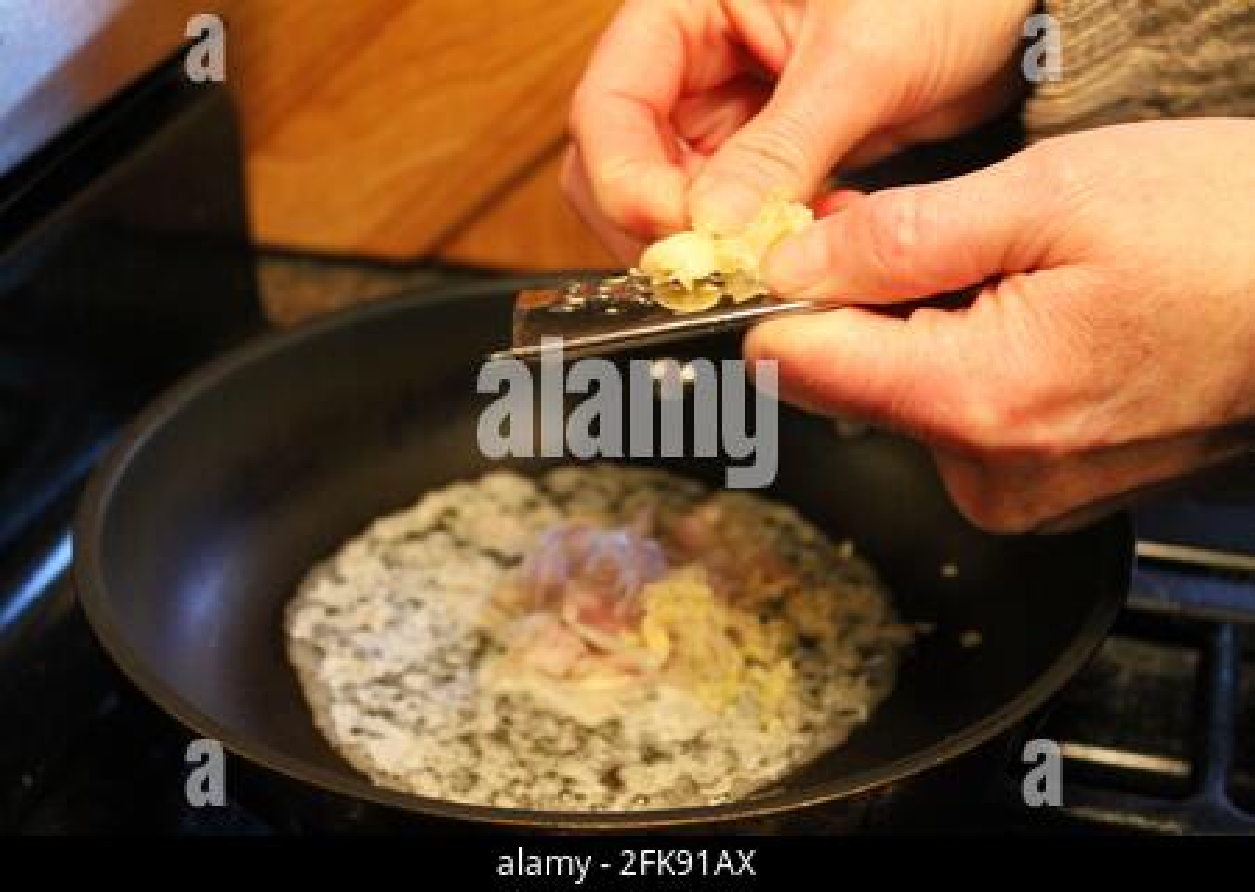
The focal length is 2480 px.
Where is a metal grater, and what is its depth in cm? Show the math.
Location: (623, 319)
Edge pixels: (514, 324), (815, 308)
Apparent size = sqrt((815 - 514)**2 + (324 - 308)**2) = 301 px
Actual size ~ 6.9 cm
Depth = focal length * actual size / apparent size = 2480 * 6.9 / 301 = 56.9 cm
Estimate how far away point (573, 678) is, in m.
0.65
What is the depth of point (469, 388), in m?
0.74
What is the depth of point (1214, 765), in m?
0.60
